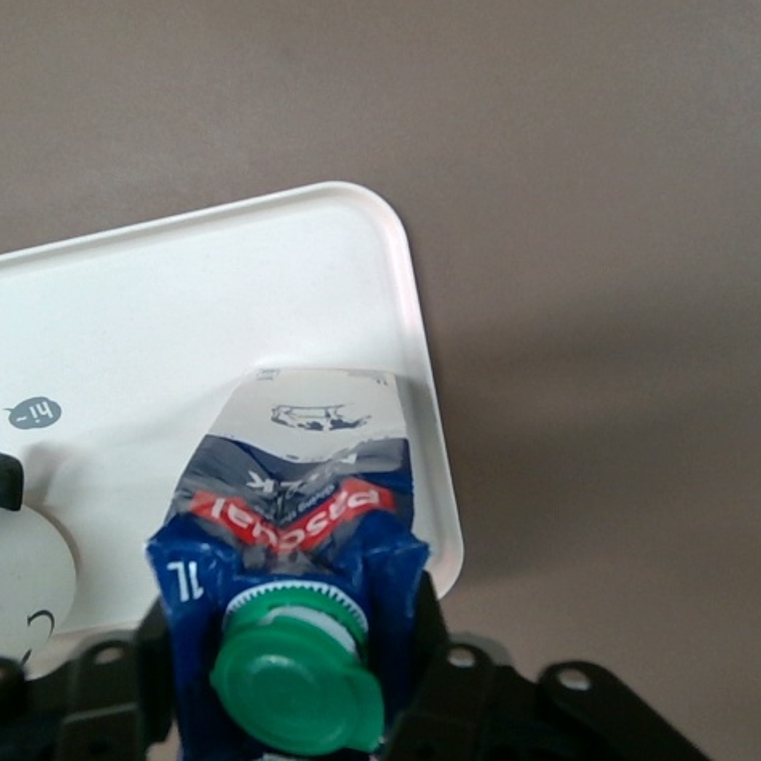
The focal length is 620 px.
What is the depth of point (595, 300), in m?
0.301
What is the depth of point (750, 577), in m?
0.324
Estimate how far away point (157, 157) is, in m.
0.295
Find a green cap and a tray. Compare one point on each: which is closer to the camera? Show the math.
Green cap: pixel (290, 680), depth ≈ 11.3 cm
Tray: pixel (84, 356), depth ≈ 31.3 cm
Depths: 11.3 < 31.3
Closer to the camera: green cap
